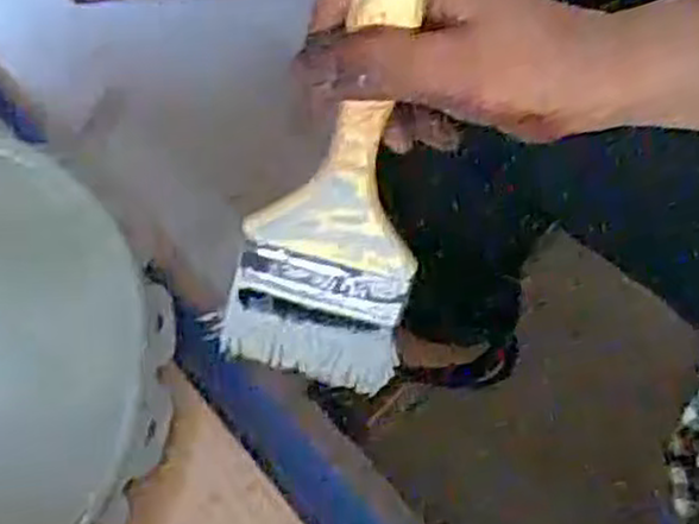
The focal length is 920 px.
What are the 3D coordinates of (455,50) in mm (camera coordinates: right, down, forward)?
(36, -72, 312)

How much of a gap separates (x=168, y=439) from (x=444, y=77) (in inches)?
10.38

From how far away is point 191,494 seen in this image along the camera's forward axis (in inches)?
18.74

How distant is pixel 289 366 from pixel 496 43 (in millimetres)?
175

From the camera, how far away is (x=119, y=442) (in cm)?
47.6

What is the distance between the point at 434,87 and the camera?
12.29 inches

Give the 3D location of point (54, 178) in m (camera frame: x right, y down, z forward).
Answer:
(-0.168, -0.047, 0.515)

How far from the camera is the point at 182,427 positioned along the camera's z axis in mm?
486

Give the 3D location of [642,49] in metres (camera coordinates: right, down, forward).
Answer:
(0.107, -0.078, 0.337)

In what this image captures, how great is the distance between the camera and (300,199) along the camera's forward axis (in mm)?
364

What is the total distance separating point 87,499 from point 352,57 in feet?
0.919

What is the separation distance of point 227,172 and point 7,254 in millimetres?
425

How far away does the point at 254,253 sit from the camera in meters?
0.380

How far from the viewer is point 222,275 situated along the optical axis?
0.934m

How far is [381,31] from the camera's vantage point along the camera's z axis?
31.5cm

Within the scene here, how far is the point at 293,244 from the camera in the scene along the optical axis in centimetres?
37.3
